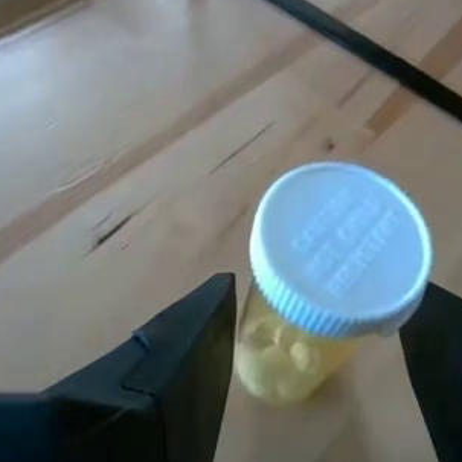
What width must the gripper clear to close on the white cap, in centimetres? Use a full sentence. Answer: To grasp the white cap, the gripper must open about 2.7 cm.
